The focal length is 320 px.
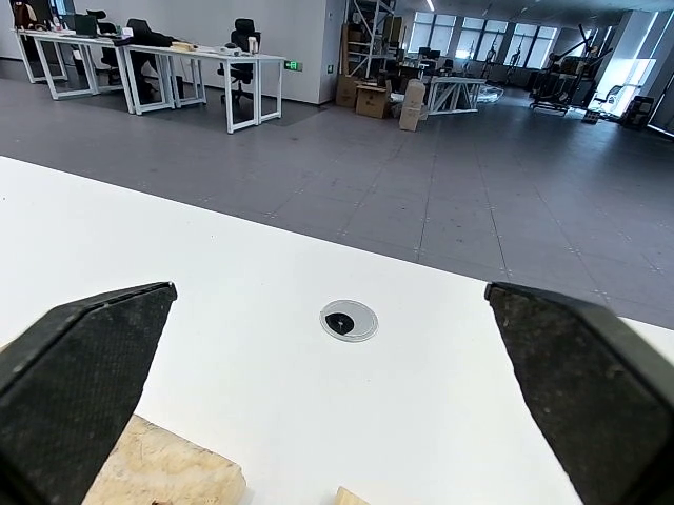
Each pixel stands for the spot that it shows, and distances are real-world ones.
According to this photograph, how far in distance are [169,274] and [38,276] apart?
0.411 ft

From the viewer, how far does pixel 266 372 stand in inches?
10.35

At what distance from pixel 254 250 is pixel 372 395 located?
0.23 metres

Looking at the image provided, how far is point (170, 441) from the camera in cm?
18.8

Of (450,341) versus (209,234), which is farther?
(209,234)

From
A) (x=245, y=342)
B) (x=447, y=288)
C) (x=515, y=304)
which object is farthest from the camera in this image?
(x=447, y=288)

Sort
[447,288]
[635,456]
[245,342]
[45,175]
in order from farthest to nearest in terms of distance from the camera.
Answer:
1. [45,175]
2. [447,288]
3. [245,342]
4. [635,456]

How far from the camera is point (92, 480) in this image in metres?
0.06

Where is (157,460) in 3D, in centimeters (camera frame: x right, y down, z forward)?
(-9.8, 10.5, 17.9)

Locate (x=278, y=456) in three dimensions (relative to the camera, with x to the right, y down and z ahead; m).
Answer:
(-0.036, 0.121, 0.212)

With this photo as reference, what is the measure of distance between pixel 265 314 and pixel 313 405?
0.354 feet

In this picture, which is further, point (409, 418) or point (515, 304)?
point (409, 418)

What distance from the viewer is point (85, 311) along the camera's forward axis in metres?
0.07

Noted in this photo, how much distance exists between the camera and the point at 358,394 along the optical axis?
25.6 centimetres

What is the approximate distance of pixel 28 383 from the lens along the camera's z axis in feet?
0.16

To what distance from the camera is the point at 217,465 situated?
0.592 ft

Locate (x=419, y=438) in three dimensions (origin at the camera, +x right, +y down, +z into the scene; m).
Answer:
(0.063, 0.120, 0.232)

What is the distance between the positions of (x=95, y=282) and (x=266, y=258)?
0.581 feet

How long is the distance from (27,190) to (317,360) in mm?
519

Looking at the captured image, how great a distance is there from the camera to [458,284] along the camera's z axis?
15.21 inches

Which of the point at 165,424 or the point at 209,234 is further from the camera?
the point at 209,234

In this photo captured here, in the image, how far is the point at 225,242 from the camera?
0.41 meters

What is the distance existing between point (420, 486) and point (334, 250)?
0.913 ft
